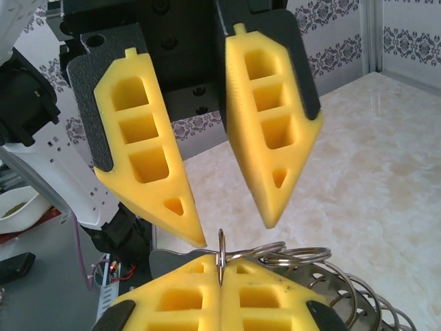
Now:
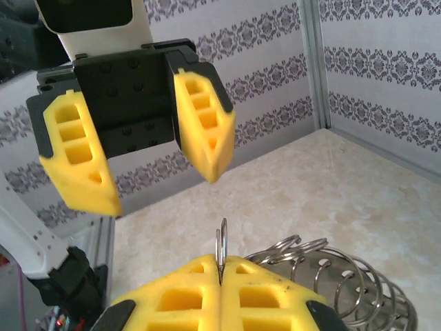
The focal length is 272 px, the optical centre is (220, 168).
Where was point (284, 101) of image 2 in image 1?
[329, 42]
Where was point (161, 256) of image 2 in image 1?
[203, 208]
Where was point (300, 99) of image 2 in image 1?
[348, 39]
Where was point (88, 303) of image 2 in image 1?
[137, 251]
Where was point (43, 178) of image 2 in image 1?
[83, 133]
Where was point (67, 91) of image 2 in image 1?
moved
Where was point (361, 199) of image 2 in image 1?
[421, 148]
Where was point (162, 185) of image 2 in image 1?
[198, 139]
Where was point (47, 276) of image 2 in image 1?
[99, 228]
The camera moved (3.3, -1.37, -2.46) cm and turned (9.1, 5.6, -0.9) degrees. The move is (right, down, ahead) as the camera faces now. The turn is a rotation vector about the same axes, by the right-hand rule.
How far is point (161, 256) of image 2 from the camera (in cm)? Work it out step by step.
In image 1: (203, 208)
Lens distortion: small
Corrected for the turn = (203, 208) rotated by (-9.1, -5.6, 0.9) degrees = (174, 254)
Disparity in x = 174 - 161 = 13 px
Pixels from centre = 174 - 220 = -46 px
Depth = (focal length * move right - pixels from centre * move ahead) / disparity = (272 * 3.3 - (-46) * (-2.46)) / 13 = (897.6 - 113.16) / 13 = 784.44 / 13 = 60.3 cm
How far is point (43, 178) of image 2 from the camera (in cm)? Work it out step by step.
In image 1: (83, 133)
Lens distortion: small
Corrected for the turn = (83, 133) rotated by (-9.1, -5.6, 0.9) degrees = (49, 173)
Disparity in x = 49 - 43 = 6 px, too small to triangulate
Depth ~ 72.7 cm
